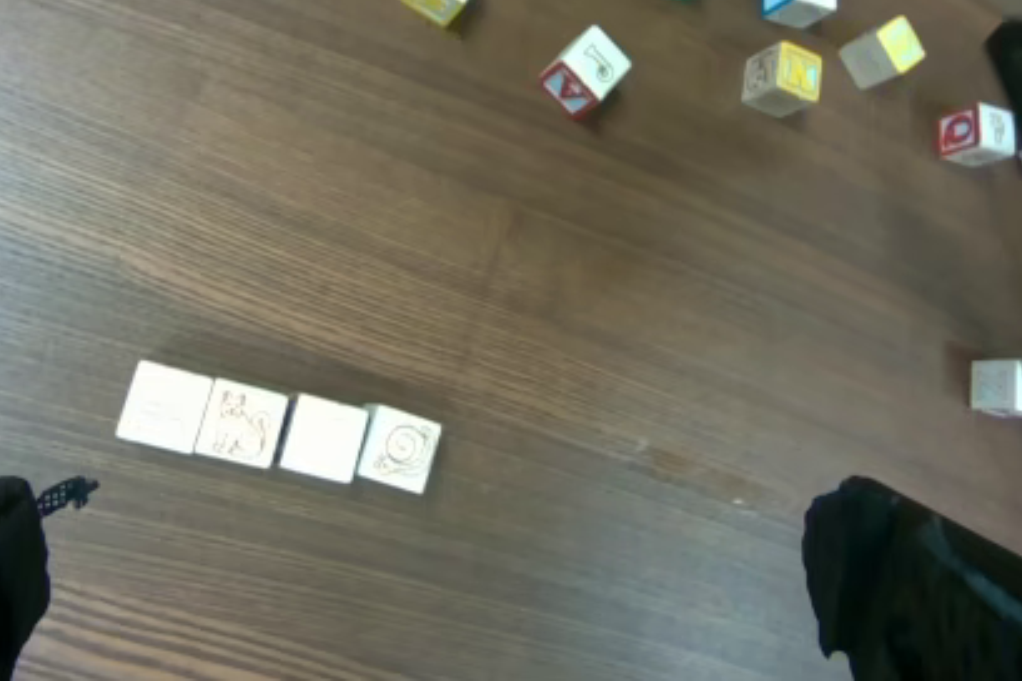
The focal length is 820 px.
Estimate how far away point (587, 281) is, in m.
0.419
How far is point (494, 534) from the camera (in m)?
0.377
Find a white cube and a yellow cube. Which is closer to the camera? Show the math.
White cube: at (404, 434), depth: about 34.2 cm
Yellow cube: at (782, 68), depth: about 45.2 cm
Comparison: 34.2 < 45.2
Answer: white cube
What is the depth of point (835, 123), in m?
0.498
